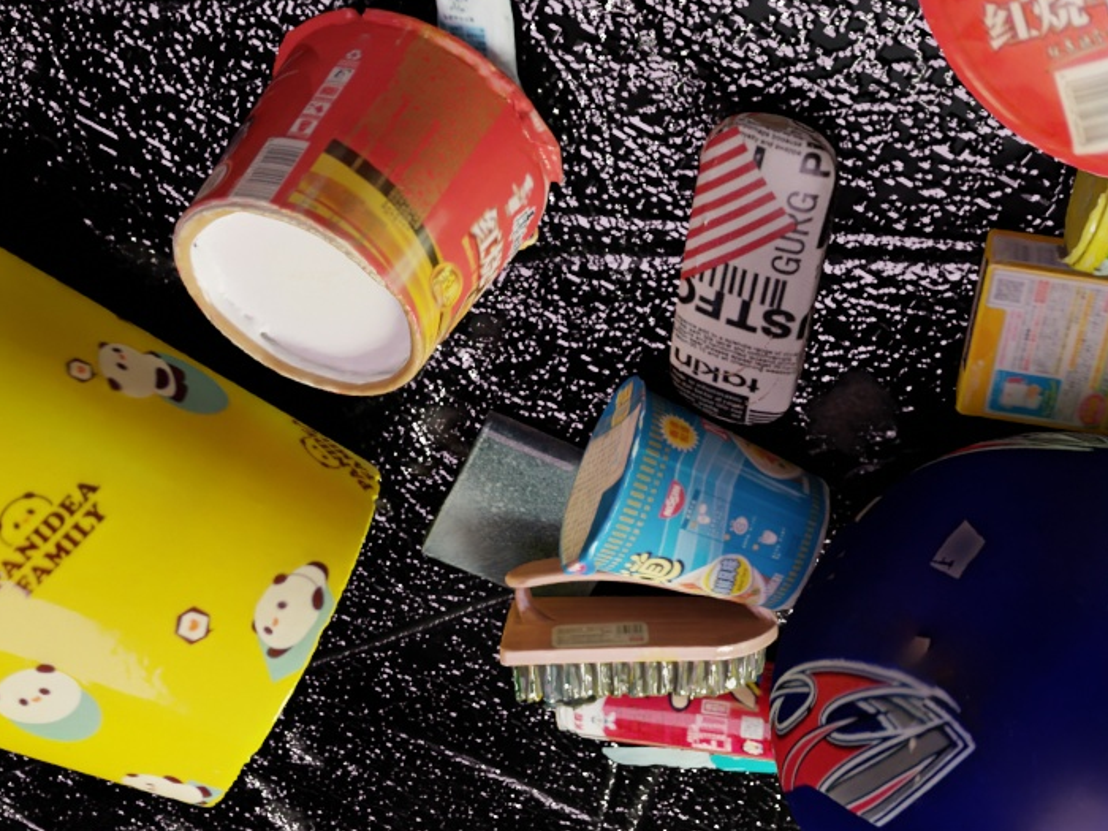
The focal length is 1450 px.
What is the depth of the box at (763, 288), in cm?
64.9
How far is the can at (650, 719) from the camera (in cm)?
82.1
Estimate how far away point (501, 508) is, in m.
0.772
